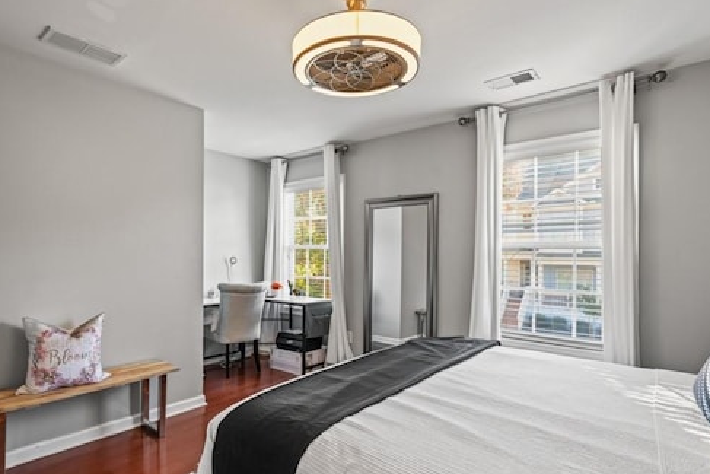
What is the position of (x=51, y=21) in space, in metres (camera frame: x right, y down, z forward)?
(-1.65, -1.17, 2.13)

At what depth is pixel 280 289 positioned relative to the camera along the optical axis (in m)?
5.06

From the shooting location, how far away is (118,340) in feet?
9.20

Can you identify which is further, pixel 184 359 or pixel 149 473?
pixel 184 359

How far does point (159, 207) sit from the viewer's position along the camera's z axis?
3.14 m

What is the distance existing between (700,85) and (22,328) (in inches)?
181

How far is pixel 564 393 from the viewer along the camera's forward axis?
6.18ft

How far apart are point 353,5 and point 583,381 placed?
2088 millimetres

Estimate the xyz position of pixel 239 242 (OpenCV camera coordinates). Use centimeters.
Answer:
(-151, 8, 518)

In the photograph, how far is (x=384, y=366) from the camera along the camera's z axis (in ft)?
7.01

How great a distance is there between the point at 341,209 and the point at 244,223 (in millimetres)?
1441

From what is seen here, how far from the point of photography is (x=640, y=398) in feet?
6.02

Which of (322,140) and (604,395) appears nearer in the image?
(604,395)

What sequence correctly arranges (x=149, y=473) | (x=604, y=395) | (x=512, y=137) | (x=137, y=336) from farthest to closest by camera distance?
(x=512, y=137) > (x=137, y=336) > (x=149, y=473) > (x=604, y=395)

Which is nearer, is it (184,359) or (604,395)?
(604,395)

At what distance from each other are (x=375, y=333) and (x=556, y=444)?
9.94ft

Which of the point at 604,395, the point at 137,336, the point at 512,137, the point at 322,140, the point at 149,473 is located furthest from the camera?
the point at 322,140

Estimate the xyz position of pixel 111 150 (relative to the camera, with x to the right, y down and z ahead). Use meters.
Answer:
(-1.78, -0.62, 2.85)

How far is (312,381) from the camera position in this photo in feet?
6.11

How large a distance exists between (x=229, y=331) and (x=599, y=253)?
131 inches

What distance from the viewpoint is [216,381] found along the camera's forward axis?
4078 mm

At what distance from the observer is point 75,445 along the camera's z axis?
2.51m

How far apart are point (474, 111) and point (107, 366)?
11.7ft
